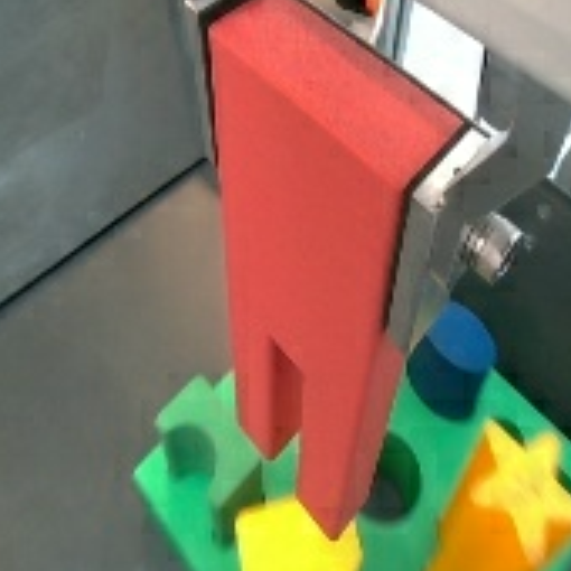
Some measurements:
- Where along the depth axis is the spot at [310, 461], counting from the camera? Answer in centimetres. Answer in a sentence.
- The estimated depth of the spot at [310, 461] from the camera is 20.2cm.
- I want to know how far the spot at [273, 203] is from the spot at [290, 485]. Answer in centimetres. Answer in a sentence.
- A string stretched from the spot at [273, 203] to the spot at [290, 485] would measure 22.8cm.
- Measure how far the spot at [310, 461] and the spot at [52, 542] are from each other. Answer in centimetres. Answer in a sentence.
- The distance separating the spot at [310, 461] and the spot at [52, 542] is roughly 25.9cm.
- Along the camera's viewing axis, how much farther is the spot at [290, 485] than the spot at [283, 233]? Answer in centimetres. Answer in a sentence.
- The spot at [290, 485] sits deeper in the scene than the spot at [283, 233], by 19.3cm.
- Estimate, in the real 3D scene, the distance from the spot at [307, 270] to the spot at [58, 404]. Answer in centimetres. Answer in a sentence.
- The segment joining the spot at [307, 270] and the spot at [58, 404] has a length of 34.6cm.
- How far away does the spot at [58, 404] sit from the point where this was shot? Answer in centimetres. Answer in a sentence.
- The spot at [58, 404] has a depth from the camera of 42.6cm.
